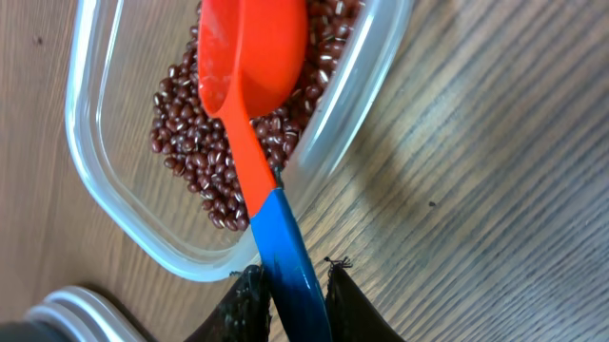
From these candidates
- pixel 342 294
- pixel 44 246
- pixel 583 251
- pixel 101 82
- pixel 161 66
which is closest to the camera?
pixel 342 294

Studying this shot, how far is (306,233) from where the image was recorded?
187 millimetres

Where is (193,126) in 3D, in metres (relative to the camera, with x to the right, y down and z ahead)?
(-0.056, -0.022, 0.160)

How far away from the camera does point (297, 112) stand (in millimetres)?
137

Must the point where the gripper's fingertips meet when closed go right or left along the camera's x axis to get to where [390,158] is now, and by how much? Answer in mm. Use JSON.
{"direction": "right", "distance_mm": 46}

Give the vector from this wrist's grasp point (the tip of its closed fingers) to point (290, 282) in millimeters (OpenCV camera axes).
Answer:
(-3, -5, -14)

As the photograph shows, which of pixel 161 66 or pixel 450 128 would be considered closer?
pixel 450 128

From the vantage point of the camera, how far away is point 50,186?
0.969ft

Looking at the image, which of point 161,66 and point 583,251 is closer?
point 583,251

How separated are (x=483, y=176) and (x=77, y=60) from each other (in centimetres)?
18.5

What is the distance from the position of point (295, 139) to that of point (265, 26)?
47 mm

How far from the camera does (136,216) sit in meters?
0.14

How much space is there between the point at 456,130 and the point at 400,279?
3.31 inches

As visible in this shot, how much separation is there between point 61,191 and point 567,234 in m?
0.38

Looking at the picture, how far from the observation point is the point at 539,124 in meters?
0.13

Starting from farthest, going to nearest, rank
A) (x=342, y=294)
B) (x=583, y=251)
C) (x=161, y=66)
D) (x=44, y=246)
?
(x=44, y=246), (x=161, y=66), (x=583, y=251), (x=342, y=294)

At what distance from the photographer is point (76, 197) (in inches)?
11.04

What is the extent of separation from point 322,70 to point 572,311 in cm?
15.4

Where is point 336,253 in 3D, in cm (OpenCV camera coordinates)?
(2.0, 4.9, 18.1)

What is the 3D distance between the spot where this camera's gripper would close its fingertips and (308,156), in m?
0.04

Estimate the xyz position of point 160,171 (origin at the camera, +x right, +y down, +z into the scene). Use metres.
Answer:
(-0.105, 0.001, 0.228)

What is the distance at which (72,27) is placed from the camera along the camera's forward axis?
0.782 ft

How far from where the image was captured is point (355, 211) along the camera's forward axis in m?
0.17

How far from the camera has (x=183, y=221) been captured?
0.23 metres

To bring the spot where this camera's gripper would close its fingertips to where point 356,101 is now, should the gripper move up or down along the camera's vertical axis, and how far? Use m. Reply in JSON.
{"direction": "up", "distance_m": 0.055}

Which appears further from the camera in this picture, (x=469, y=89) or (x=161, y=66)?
(x=161, y=66)

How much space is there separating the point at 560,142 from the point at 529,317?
0.08 meters
